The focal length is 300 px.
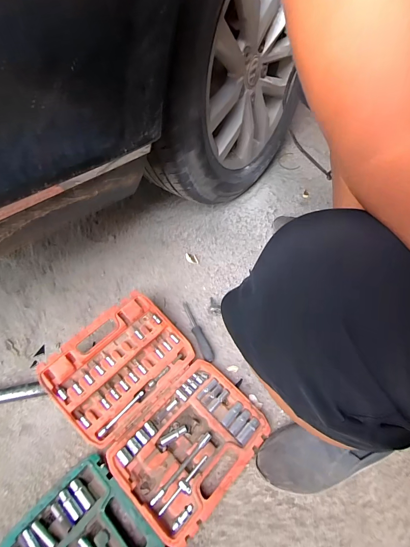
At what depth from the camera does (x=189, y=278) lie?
0.76 m

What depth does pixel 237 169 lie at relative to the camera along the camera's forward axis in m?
0.80

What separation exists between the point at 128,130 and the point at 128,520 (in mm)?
624

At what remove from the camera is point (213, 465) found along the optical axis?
0.54 metres

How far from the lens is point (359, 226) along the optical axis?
20.7cm

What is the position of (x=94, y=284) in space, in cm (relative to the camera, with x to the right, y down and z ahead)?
(-27.3, 2.7, 74.5)

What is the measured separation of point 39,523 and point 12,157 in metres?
0.56

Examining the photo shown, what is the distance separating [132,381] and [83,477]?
0.561 ft

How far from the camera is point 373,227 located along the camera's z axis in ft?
0.67

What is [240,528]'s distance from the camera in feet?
1.71

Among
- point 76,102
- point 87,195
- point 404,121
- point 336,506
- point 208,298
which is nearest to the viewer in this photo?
point 404,121

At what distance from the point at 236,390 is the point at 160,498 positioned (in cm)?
22.5

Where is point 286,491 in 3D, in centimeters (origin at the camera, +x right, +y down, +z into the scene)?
(14.7, 39.2, 52.9)

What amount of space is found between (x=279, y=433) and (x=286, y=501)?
0.368ft

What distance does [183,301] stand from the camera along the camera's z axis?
2.411 feet

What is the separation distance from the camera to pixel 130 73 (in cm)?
35.5

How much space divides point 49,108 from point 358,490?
75.1cm

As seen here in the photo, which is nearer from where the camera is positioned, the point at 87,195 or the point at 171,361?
the point at 87,195

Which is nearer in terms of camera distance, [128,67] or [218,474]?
[128,67]

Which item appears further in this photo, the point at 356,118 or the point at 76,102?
the point at 76,102

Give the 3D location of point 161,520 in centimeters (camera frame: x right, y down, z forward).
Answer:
(-7.2, 41.4, 50.0)

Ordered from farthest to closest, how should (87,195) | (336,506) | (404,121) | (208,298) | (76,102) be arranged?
1. (208,298)
2. (336,506)
3. (87,195)
4. (76,102)
5. (404,121)

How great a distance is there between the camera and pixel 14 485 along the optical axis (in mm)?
530
